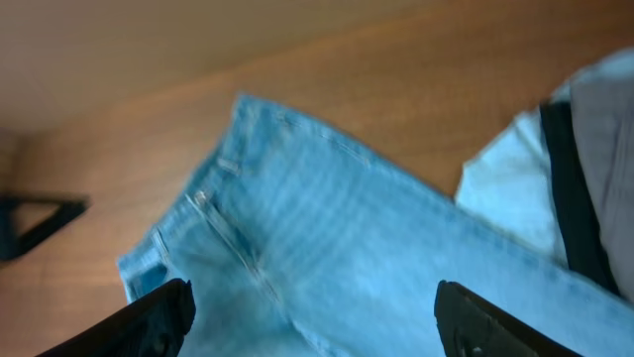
Would the pale grey garment seen at x=601, y=102 appear on the left or right if this photo were shown unmirrored? Right
Should the camera pan left to bring the pale grey garment seen at x=601, y=102 to the centre of the shot? No
